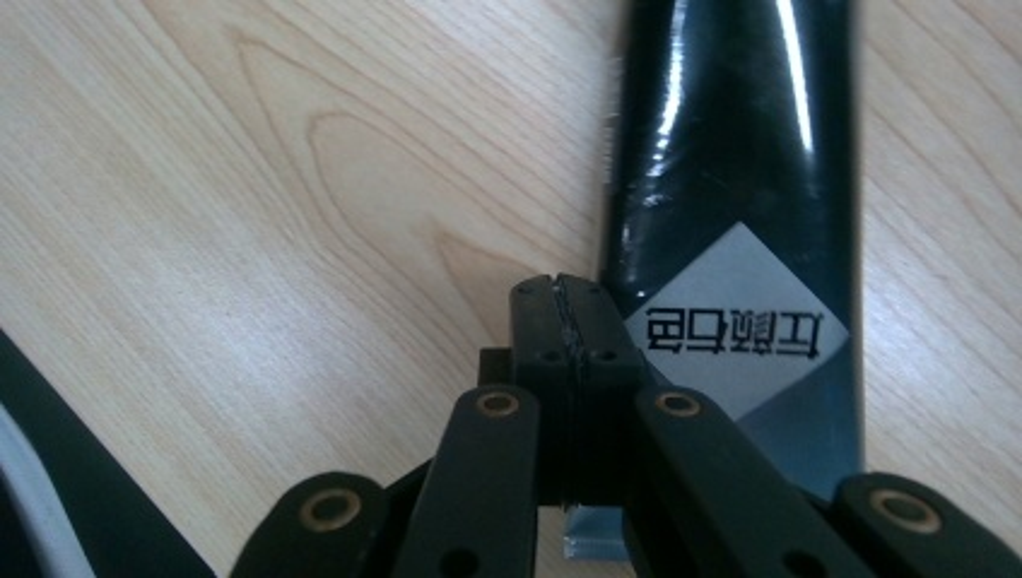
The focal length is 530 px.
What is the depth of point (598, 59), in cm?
11.8
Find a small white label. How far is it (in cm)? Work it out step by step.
Pixel: (736, 331)
Edge pixels: (682, 270), (784, 386)
Size in pixels = √((784 − 682)² + (386 − 270)²) = 154 px
Real size ≈ 2.4 cm
Depth = focal length × real size ÷ size in pixels = 530 × 2.4 ÷ 154 = 8.3 cm
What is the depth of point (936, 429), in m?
0.11
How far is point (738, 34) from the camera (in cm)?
7.5
